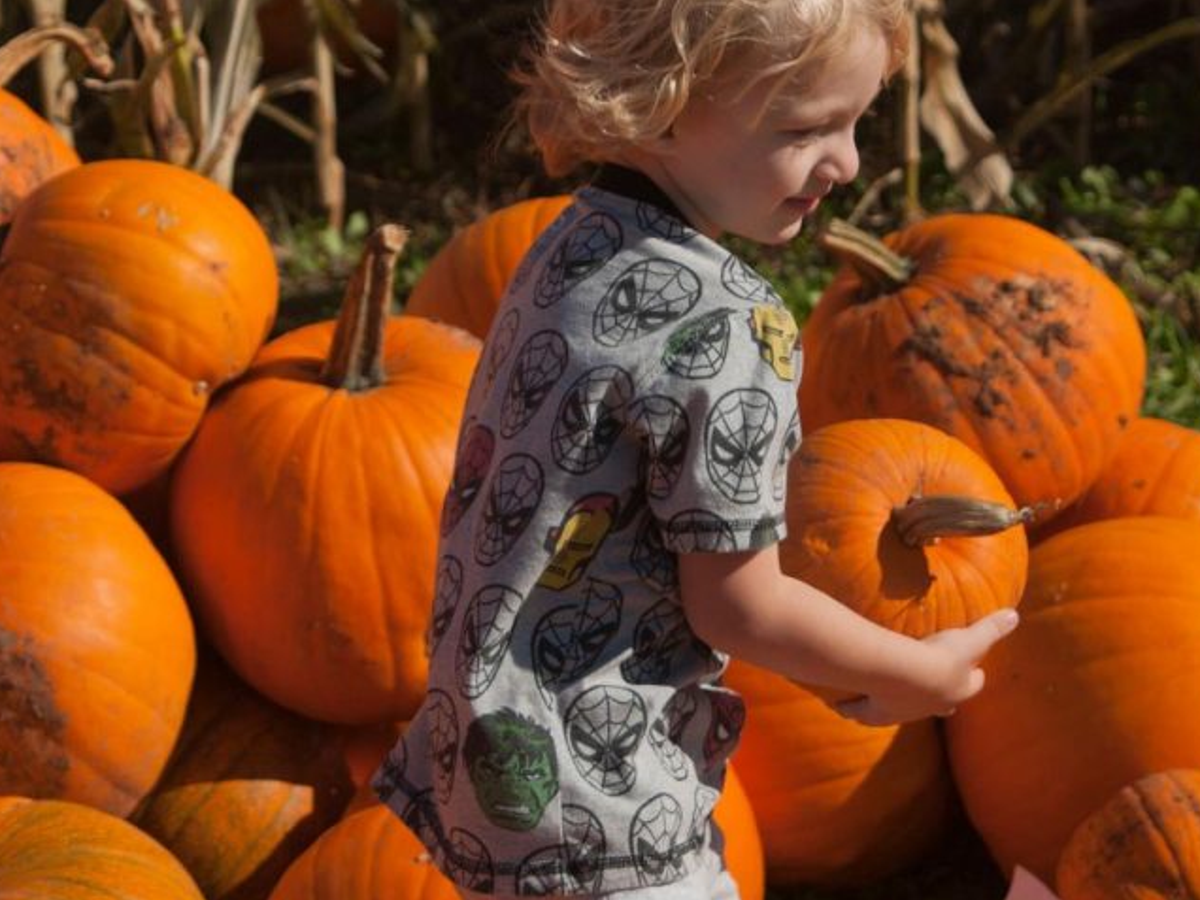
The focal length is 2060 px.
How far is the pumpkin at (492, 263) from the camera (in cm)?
390.6
